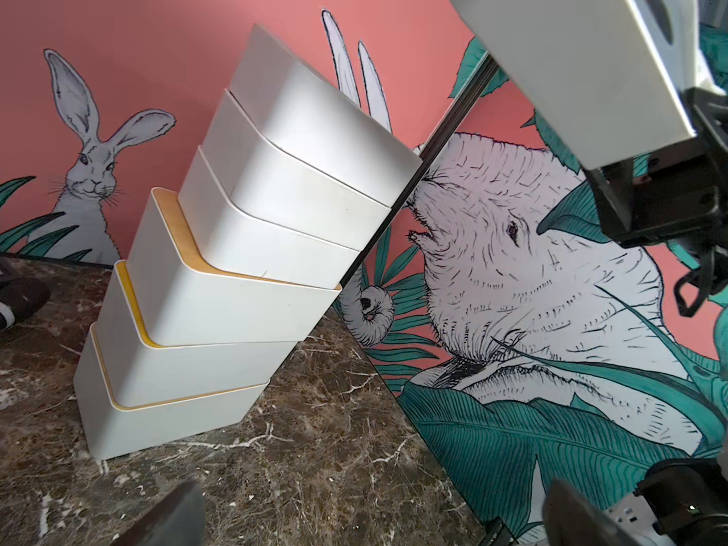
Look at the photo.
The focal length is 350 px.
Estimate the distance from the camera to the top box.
About 280 millimeters.
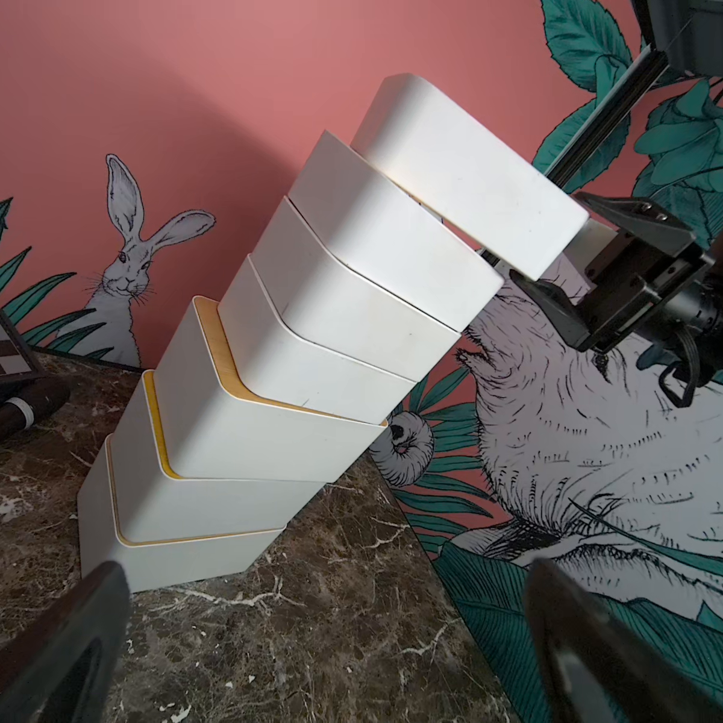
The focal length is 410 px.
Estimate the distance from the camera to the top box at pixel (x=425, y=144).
About 262 millimeters.
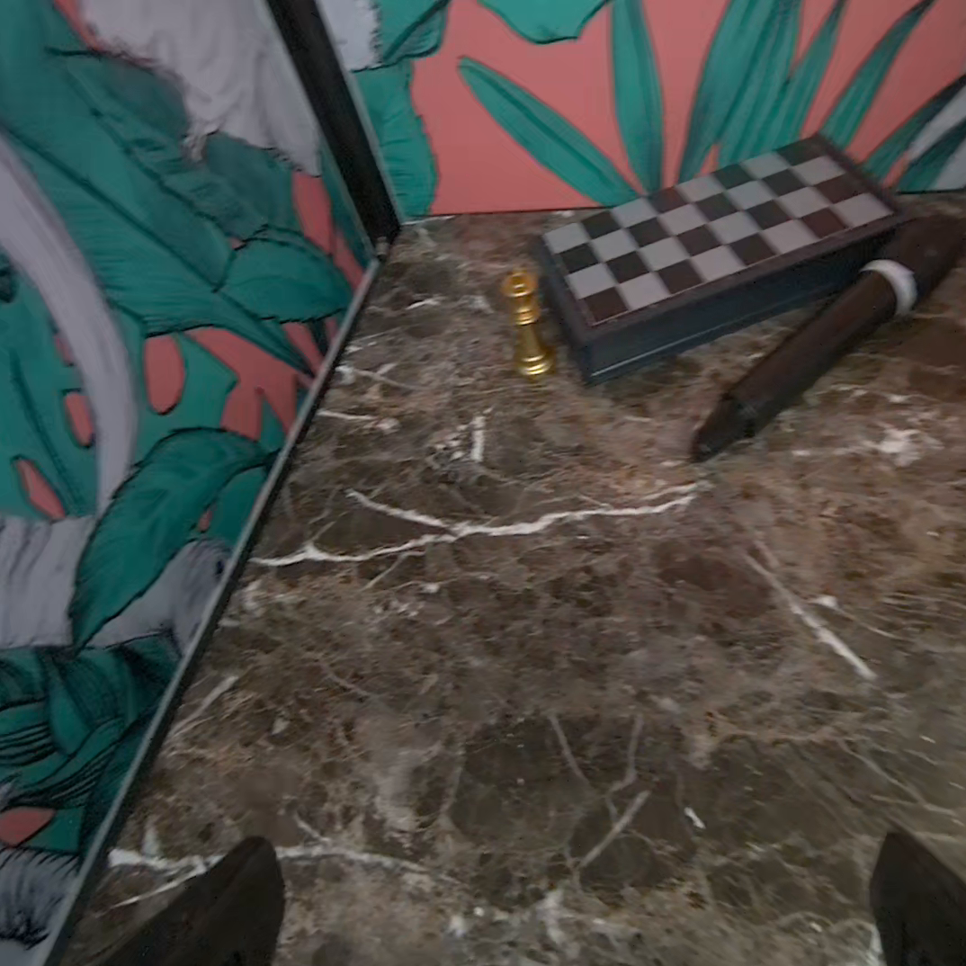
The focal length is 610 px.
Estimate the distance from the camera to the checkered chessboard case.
About 420 millimeters.
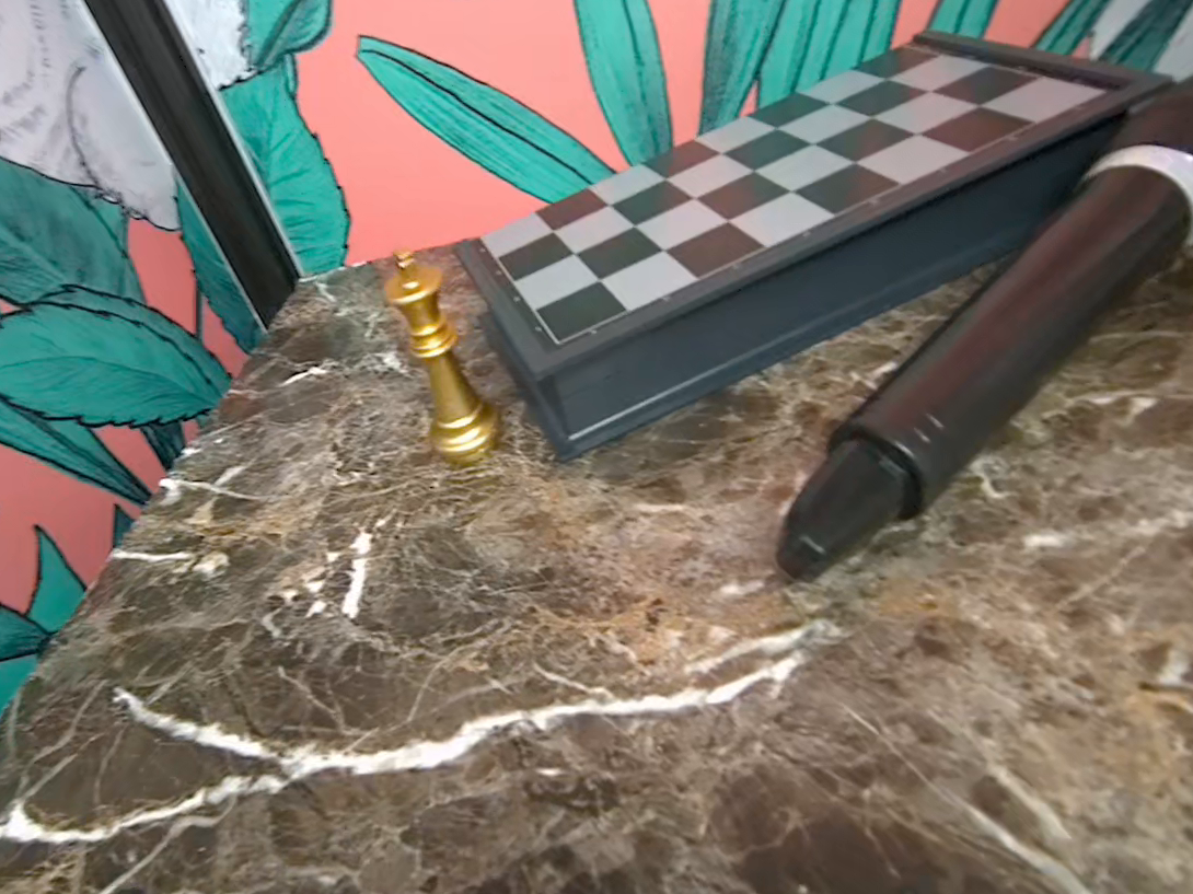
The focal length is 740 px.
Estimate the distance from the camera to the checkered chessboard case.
About 274 millimeters.
